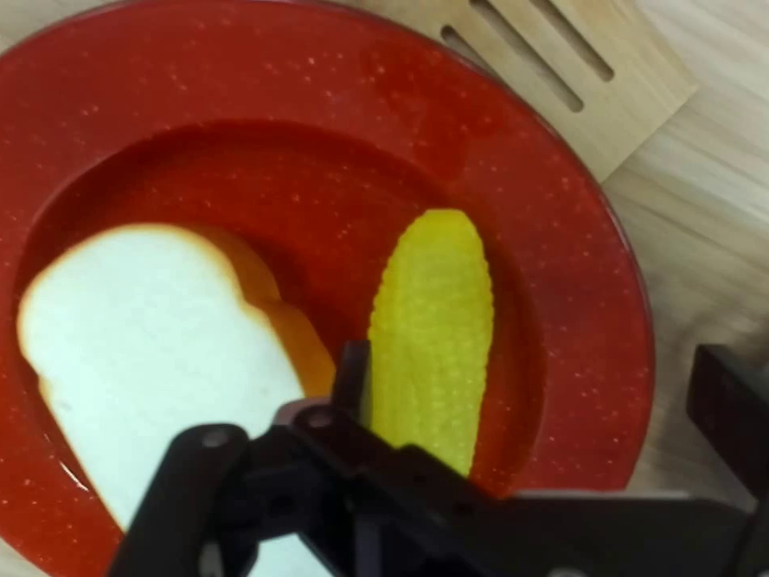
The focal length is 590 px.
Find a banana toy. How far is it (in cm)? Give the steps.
Position in the image: (433, 328)
Edges: (367, 330), (491, 346)
Apparent size = √((491 − 367)² + (346 − 330)²) = 125 px
Actual size ≈ 3.9 cm
Distance = focal length × actual size ÷ apparent size = 590 × 3.9 ÷ 125 = 18.4 cm
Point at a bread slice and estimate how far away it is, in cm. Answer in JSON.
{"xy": [145, 320], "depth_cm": 18.3}
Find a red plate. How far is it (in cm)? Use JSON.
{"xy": [233, 65], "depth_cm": 16.2}
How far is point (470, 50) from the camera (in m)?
0.176
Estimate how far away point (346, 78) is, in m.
0.163
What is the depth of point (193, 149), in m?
0.184
